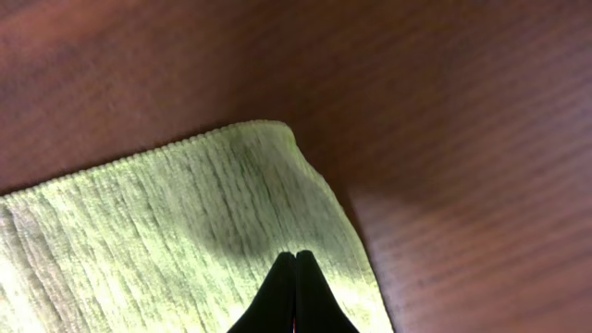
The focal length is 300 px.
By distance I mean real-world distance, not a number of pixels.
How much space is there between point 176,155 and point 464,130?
0.101 meters

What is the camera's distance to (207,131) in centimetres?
10.5

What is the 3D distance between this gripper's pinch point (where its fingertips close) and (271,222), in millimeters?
22

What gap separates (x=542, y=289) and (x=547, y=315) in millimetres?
11

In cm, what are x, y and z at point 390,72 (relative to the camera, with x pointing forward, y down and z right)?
(9.9, -3.1, 3.2)

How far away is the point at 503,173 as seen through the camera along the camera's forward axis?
103 millimetres

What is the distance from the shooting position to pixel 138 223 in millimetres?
112

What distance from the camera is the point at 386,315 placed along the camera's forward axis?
0.377 ft

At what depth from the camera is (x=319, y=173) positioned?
0.348 feet

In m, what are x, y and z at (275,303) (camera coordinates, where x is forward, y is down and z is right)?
(0.062, 0.029, -0.004)

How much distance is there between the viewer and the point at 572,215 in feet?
0.343

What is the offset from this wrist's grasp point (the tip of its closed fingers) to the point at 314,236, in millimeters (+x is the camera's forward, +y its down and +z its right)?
(15, -9, 8)

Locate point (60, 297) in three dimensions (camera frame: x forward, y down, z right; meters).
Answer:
(0.120, 0.053, -0.094)

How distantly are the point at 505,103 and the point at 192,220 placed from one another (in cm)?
11.6

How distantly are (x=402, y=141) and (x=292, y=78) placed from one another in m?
0.043

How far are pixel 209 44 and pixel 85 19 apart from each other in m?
0.043

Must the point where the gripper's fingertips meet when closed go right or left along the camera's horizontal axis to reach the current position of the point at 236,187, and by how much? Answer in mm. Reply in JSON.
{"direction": "left", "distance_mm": 20}

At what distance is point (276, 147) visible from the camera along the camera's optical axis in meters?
0.105

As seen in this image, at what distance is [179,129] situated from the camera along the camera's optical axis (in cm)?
10.6

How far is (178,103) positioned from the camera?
104 mm

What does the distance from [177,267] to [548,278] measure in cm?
13.8

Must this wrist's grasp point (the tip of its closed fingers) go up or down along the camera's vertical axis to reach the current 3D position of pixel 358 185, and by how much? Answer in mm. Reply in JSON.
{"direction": "up", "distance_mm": 28}
